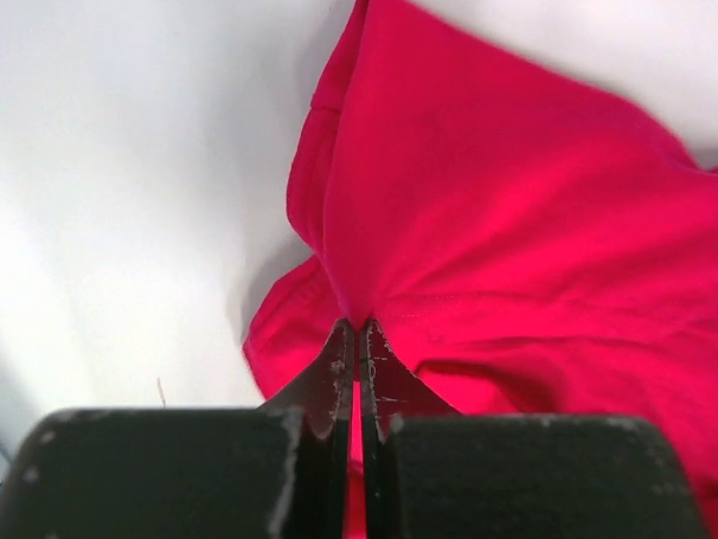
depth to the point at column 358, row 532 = 0.100 m
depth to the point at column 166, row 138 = 0.180 m
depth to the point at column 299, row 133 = 0.177 m
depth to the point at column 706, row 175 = 0.166 m
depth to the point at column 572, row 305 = 0.191 m
